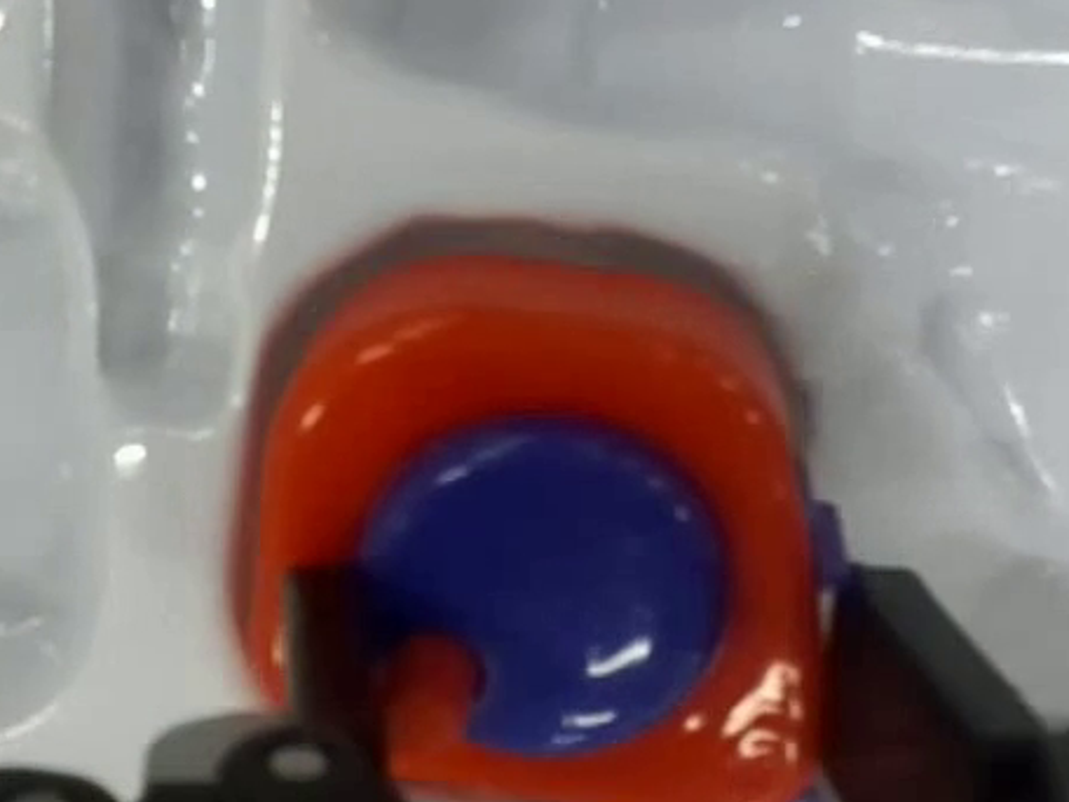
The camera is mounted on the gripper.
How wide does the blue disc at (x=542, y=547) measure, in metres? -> around 0.033 m
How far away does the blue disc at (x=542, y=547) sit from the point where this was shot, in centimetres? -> around 15.7 cm
